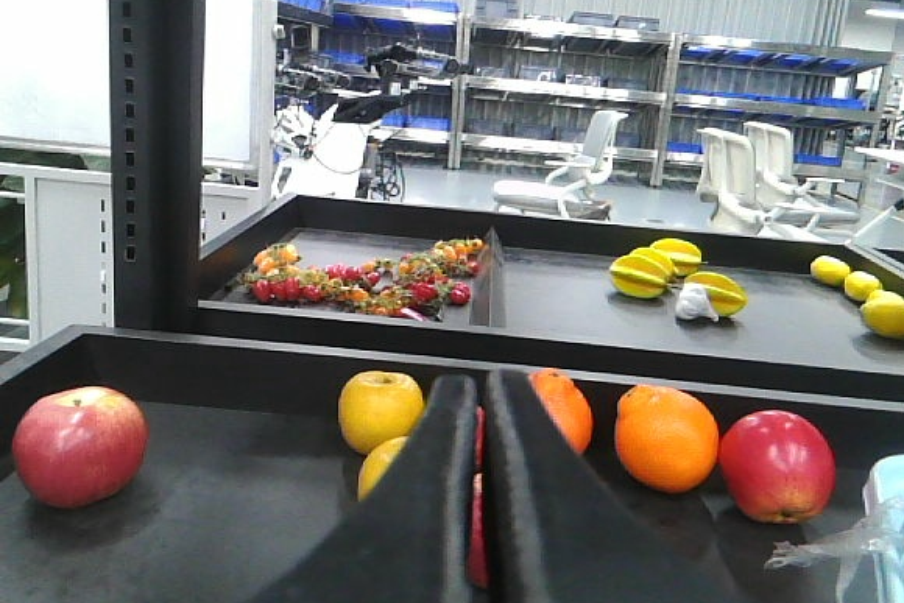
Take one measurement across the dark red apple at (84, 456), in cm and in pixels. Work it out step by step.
Physical size ≈ 8.7 cm
Endpoints: (67, 391), (97, 501)
Size in pixels = sqrt((97 - 67)^2 + (501 - 391)^2) = 114 px
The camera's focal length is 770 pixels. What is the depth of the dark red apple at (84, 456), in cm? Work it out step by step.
Distance = focal length * physical size / size in pixels = 770 * 8.7 / 114 = 58.8 cm
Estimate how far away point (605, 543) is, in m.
0.073
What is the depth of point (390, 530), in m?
0.075
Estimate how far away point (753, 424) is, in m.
0.672
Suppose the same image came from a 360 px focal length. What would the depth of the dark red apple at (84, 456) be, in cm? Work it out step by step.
Distance = focal length * physical size / size in pixels = 360 * 8.7 / 114 = 27.5 cm
